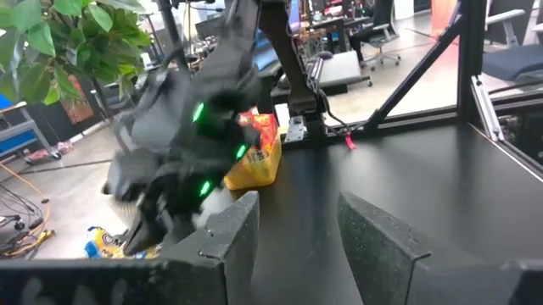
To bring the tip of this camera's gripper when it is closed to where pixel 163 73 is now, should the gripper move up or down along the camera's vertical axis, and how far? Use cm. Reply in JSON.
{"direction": "up", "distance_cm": 9.5}

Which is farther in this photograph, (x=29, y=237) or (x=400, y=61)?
(x=400, y=61)

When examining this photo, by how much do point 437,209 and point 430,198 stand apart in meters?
0.027

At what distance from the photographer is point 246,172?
58.8 centimetres

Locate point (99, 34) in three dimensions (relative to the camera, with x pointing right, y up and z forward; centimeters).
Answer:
(-20.2, 14.1, 31.6)

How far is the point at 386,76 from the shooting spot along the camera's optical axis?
3.910 meters

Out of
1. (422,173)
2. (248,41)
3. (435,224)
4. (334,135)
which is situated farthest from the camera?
(334,135)

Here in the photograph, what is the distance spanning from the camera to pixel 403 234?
7.0 cm

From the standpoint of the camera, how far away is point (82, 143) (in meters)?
4.863

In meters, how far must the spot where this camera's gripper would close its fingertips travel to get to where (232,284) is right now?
0.049

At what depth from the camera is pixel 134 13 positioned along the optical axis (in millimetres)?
325

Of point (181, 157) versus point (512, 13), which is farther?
point (512, 13)

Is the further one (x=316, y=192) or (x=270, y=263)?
(x=316, y=192)

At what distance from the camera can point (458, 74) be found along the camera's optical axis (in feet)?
2.003

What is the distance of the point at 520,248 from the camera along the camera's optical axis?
32.9cm

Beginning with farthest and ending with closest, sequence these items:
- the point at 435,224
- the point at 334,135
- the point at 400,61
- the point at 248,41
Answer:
the point at 400,61, the point at 334,135, the point at 435,224, the point at 248,41

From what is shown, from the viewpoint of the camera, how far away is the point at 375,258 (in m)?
0.074

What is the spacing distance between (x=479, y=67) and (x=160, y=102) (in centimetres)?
65.5

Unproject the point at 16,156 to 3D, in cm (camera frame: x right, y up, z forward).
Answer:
(-390.6, -1.8, 412.7)

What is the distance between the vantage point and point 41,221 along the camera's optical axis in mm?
2584

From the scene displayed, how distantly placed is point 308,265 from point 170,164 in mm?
238

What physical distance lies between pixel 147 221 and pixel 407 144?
1.766 feet

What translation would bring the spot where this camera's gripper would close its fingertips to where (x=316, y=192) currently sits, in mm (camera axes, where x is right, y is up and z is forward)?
(71, -54, 421)

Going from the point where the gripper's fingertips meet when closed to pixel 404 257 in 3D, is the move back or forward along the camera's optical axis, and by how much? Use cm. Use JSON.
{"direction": "back", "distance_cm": 4.9}

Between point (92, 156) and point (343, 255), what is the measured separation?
15.062 ft

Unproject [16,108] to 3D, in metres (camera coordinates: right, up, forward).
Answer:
(-3.845, 0.692, 4.064)

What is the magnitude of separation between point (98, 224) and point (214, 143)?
2.544 meters
